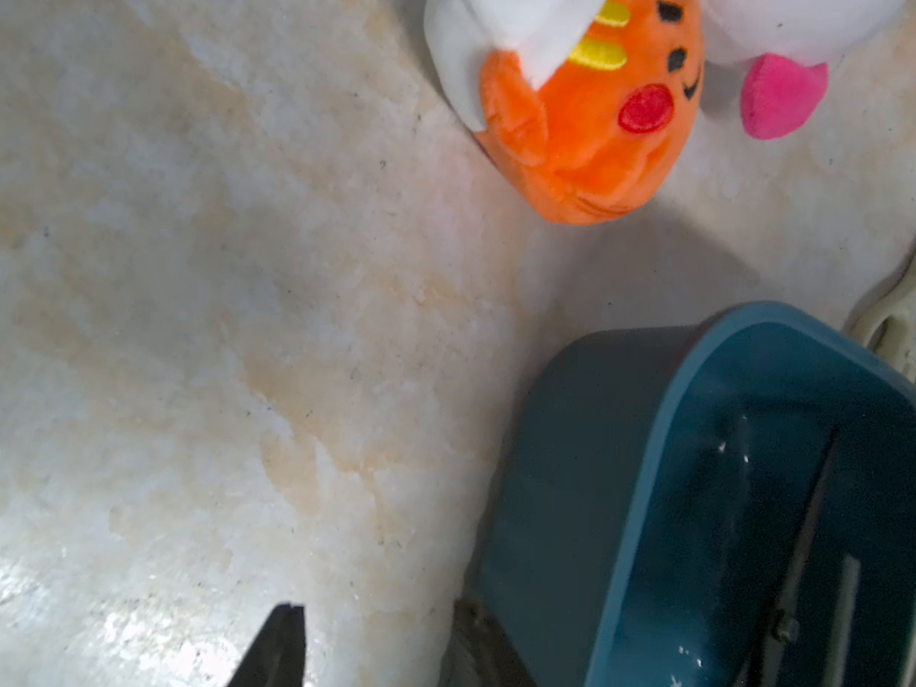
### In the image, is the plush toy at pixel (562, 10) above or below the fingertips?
above

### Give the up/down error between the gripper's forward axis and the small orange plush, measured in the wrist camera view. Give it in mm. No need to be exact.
up 74 mm

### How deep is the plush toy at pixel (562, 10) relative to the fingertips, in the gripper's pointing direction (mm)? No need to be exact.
72 mm

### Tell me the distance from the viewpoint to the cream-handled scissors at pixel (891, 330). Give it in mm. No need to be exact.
286 mm

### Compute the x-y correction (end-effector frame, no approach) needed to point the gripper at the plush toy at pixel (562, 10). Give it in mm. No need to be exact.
right 40 mm, up 100 mm

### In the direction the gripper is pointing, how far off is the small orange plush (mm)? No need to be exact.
75 mm

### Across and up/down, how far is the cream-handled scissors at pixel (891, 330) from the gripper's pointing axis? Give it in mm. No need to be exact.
right 289 mm, down 35 mm

